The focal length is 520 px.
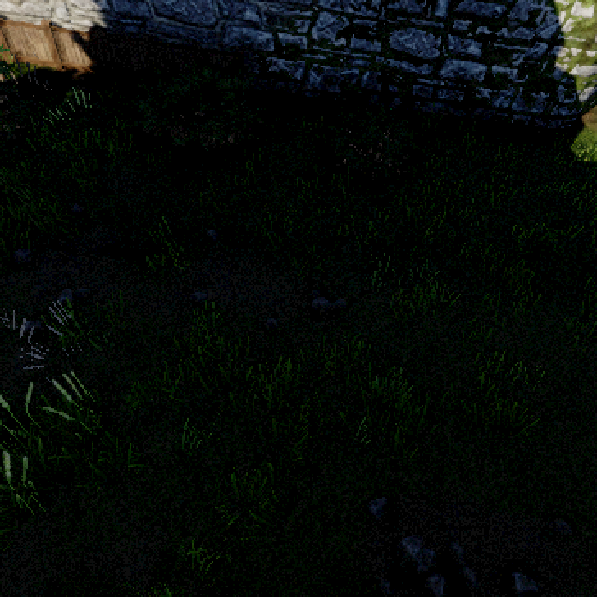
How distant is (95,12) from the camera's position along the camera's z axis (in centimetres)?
1113

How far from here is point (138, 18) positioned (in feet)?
36.6

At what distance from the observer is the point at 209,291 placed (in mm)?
9247

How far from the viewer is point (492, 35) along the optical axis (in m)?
10.5

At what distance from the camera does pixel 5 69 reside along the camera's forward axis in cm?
1039

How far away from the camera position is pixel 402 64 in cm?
1142

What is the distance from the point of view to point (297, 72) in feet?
39.1

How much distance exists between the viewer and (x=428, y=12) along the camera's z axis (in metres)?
10.2

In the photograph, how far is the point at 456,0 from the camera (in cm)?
996
